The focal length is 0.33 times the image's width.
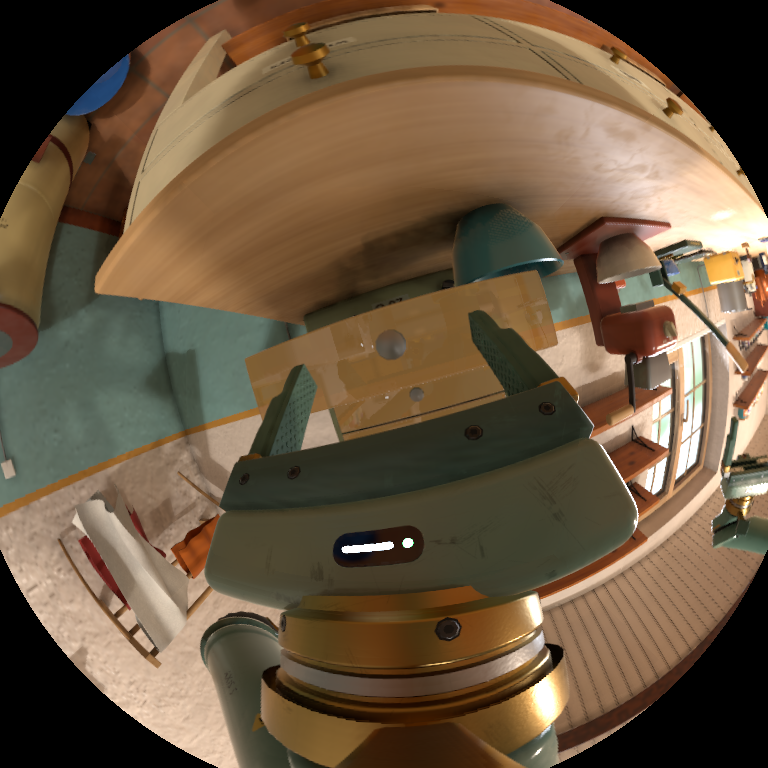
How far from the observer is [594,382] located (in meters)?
0.616

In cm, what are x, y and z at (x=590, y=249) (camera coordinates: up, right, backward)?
(25.0, 38.4, -30.9)

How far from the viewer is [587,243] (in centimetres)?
27.5

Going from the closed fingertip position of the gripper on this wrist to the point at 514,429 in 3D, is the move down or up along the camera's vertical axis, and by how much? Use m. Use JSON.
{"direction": "down", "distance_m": 0.031}

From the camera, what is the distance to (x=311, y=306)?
0.375 meters

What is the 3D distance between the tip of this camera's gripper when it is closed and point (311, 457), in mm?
95

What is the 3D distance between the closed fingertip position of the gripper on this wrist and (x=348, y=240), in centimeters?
12.7

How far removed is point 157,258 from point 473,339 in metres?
0.220

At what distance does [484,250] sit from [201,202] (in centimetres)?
20.5

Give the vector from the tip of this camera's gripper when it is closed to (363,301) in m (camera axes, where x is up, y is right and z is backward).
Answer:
(0.111, -0.035, -0.233)

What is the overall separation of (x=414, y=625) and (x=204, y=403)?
3.424 feet

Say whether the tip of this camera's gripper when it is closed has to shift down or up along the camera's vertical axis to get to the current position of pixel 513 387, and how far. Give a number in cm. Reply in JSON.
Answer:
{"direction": "down", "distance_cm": 2.1}

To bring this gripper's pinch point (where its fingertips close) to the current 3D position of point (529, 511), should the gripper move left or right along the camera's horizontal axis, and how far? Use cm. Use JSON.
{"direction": "right", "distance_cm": 2.5}

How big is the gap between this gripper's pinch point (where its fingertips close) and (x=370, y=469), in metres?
0.101

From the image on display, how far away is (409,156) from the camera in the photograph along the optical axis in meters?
0.107

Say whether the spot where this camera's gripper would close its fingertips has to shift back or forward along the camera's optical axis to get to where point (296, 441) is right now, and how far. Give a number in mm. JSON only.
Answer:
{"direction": "back", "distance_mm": 31}

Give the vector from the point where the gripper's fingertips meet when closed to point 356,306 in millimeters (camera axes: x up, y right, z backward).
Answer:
(104, -46, -236)

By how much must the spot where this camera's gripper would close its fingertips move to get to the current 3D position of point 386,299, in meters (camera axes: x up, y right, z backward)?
(0.112, 0.002, -0.229)

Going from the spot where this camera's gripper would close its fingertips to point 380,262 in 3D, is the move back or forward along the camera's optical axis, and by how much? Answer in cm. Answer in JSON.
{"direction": "forward", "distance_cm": 12.8}

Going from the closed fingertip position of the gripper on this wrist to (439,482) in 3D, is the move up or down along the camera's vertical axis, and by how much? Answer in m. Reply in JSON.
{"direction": "down", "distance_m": 0.042}
